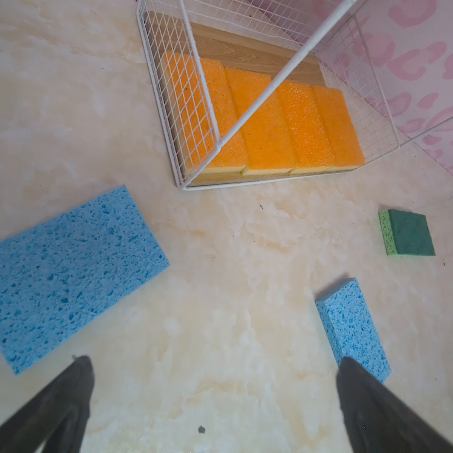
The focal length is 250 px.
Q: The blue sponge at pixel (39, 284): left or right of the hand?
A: left
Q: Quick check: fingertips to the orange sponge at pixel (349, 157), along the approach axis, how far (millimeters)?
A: about 300 mm
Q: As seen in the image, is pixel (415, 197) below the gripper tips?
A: no
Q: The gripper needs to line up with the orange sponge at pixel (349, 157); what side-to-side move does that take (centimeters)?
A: 19.8 cm right
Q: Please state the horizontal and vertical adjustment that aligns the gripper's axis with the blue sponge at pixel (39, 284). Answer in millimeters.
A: 116 mm left; 22 mm down
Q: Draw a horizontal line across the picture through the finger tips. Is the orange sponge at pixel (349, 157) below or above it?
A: above
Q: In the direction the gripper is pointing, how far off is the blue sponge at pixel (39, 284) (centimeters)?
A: about 7.8 cm
